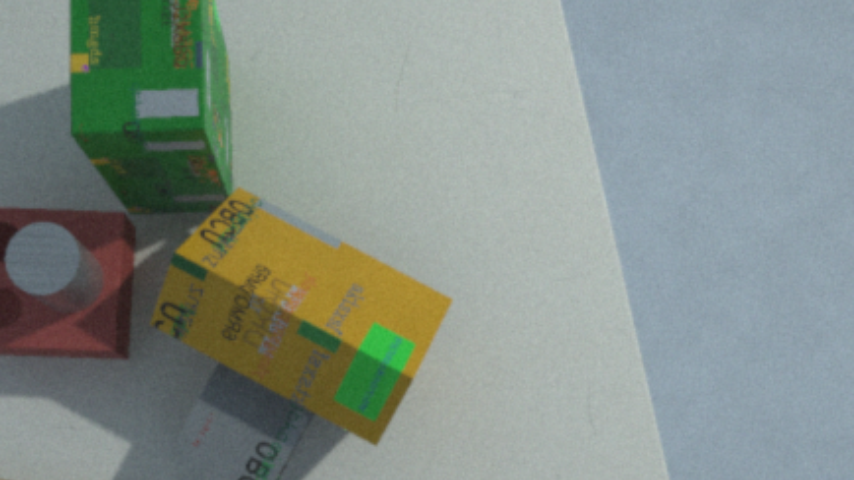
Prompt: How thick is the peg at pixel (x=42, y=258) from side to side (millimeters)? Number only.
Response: 31

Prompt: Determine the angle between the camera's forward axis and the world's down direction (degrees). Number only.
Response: 13

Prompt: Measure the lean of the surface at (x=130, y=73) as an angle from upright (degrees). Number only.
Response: 90

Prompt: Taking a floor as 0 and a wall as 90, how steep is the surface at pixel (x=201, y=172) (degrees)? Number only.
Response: 90

